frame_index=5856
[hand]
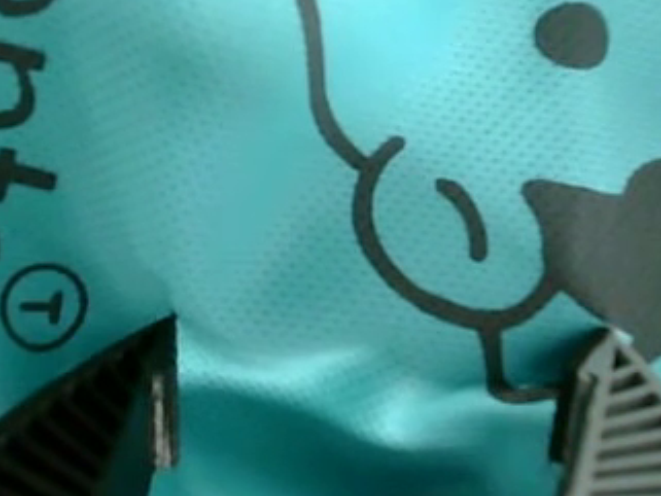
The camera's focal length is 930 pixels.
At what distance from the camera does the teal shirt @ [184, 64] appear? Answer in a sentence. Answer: From the viewpoint of this photo, the teal shirt @ [184, 64] is 0.115 metres away.
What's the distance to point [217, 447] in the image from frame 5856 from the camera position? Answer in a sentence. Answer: Point [217, 447] in the image from frame 5856 is at a depth of 0.128 metres.
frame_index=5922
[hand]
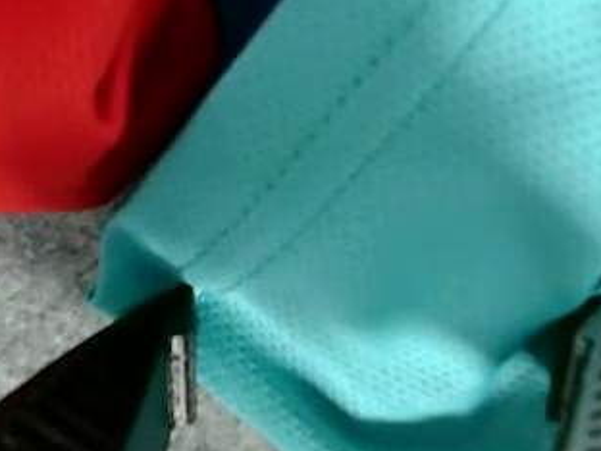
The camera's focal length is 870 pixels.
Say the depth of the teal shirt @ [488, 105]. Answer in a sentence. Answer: From the lens, the teal shirt @ [488, 105] is about 0.104 metres away.
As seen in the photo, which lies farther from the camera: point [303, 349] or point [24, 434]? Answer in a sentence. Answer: When point [303, 349] and point [24, 434] are compared by camera distance, the farther is point [303, 349].
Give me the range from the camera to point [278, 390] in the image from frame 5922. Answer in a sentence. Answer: Looking through the camera, point [278, 390] in the image from frame 5922 is about 0.121 metres away.
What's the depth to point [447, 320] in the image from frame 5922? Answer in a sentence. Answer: The distance between the lens and point [447, 320] in the image from frame 5922 is 0.117 metres.
